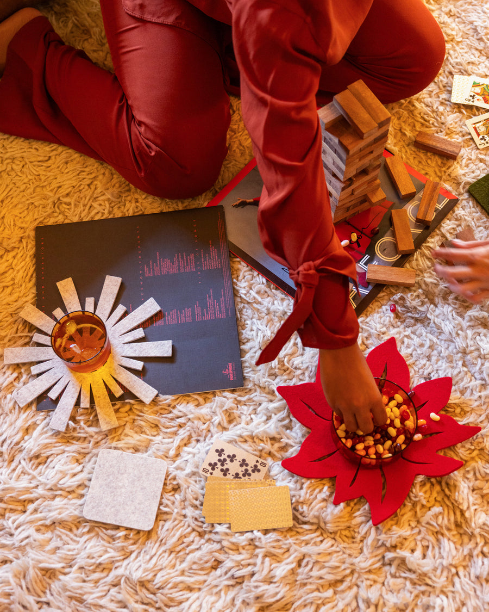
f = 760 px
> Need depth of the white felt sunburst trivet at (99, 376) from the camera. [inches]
46.3
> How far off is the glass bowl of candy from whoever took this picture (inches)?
42.3
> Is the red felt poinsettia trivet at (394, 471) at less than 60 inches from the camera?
Yes
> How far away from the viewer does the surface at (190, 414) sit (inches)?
45.5
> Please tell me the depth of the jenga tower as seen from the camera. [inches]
43.4
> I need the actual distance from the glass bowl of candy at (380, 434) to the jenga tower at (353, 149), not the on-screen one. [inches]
16.2
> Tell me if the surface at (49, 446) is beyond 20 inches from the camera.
Yes
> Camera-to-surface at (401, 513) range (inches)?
42.2
